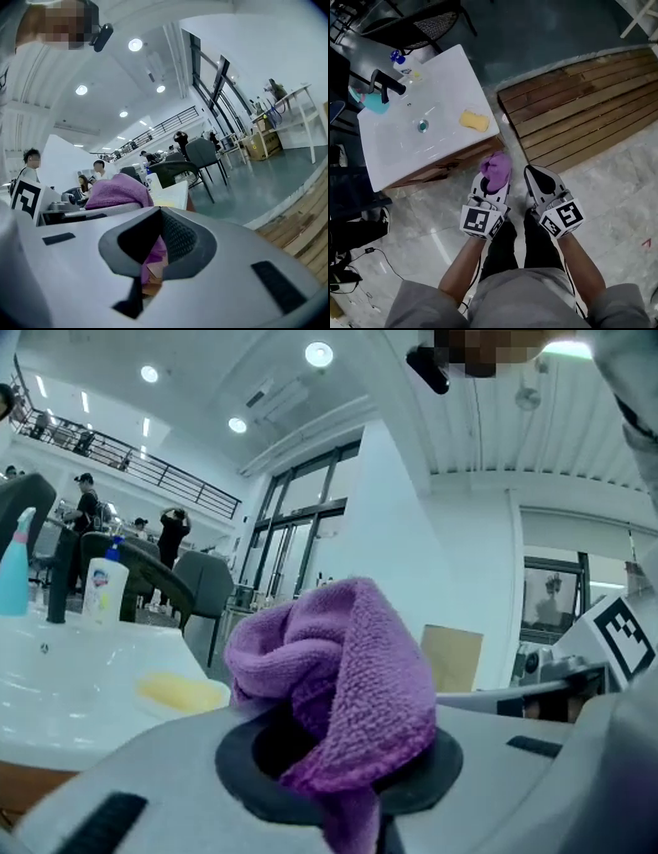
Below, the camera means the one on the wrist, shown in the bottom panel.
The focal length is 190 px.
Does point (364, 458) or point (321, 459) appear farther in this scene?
point (321, 459)

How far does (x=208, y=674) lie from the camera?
111.0 cm

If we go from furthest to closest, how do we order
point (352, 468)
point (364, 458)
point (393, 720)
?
point (352, 468), point (364, 458), point (393, 720)

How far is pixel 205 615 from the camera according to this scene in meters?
1.19

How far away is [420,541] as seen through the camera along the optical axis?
215.2 centimetres

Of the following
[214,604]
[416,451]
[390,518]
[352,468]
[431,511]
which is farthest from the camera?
[352,468]

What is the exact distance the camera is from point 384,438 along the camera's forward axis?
2829mm

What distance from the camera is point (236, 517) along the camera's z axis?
209.21 inches

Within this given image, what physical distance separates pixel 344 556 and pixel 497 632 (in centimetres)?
218.3

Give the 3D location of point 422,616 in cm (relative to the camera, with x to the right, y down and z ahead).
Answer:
(104.5, 27.5, 194.9)

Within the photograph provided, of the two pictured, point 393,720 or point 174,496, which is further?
point 174,496

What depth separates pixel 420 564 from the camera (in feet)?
6.87

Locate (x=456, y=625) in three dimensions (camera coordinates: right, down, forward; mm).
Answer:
(1340, 346, 1713)

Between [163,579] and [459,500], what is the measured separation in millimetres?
2810

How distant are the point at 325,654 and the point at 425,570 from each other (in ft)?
7.48

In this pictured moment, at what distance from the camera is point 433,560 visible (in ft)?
6.58

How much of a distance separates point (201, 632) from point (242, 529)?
149.84 inches

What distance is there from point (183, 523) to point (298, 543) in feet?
7.33

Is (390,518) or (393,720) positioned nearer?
(393,720)

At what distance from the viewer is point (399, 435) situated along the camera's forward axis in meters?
1.47

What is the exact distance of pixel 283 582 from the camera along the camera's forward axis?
3893 mm

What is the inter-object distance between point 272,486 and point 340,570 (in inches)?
167.17

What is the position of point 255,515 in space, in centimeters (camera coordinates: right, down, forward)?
(-213.4, -223.5, 503.2)
